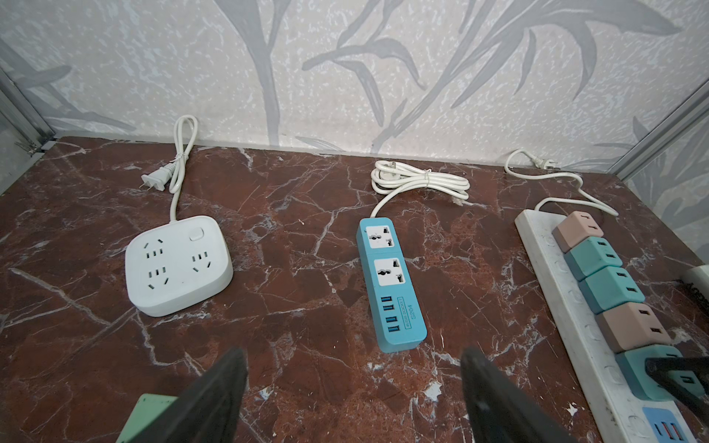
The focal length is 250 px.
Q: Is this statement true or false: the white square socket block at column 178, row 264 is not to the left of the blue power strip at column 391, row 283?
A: false
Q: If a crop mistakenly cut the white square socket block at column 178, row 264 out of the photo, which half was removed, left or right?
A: left
